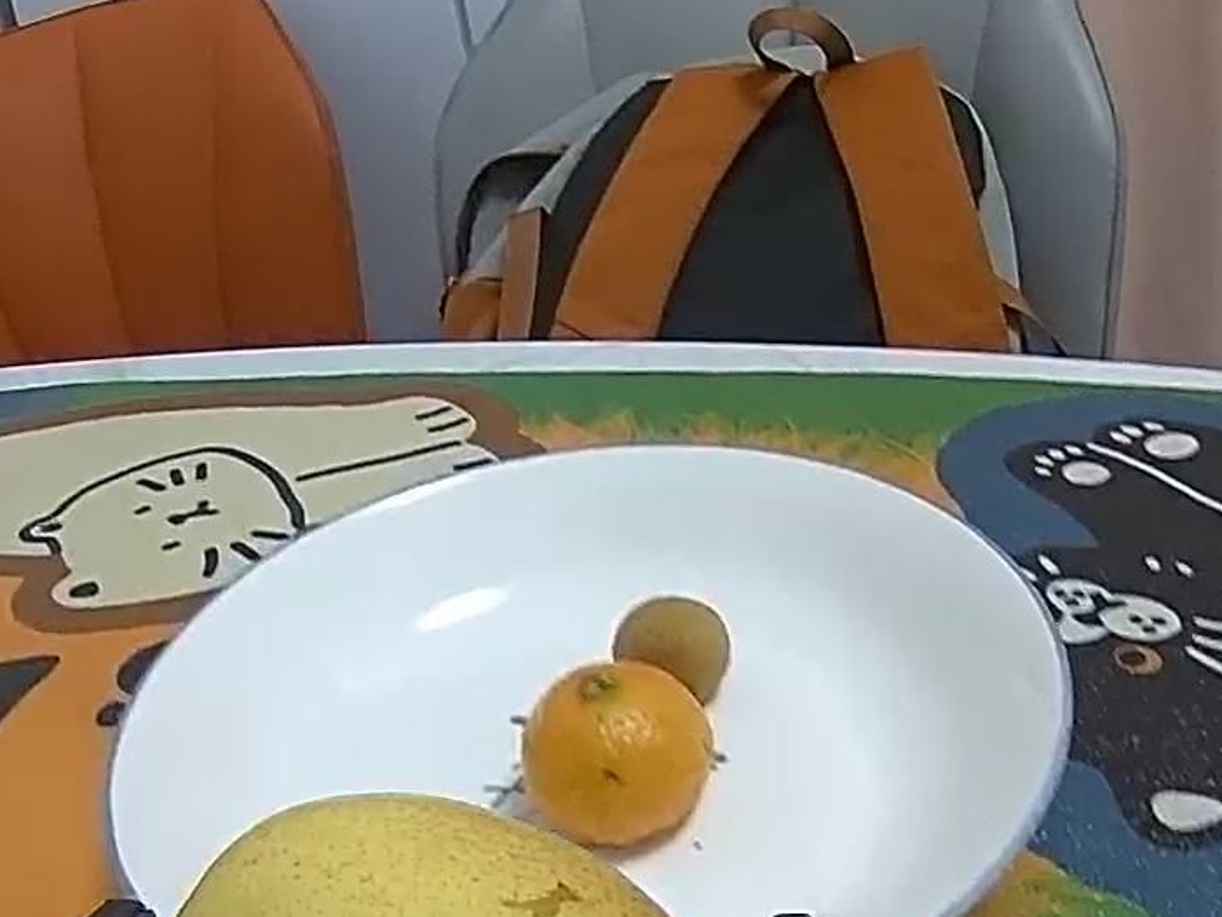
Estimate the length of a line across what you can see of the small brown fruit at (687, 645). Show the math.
Actual size ≈ 2.7 cm
Edges: (627, 612), (728, 668)
Apparent size = √((728 − 627)² + (668 − 612)²) = 115 px
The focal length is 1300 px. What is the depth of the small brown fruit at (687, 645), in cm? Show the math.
Depth = focal length × actual size / apparent size = 1300 × 2.7 / 115 = 30.5 cm
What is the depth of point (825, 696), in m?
0.300
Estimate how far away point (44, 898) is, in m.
0.306
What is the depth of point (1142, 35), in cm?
121.4
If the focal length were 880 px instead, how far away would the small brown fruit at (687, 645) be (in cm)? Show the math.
Depth = focal length × actual size / apparent size = 880 × 2.7 / 115 = 20.7 cm
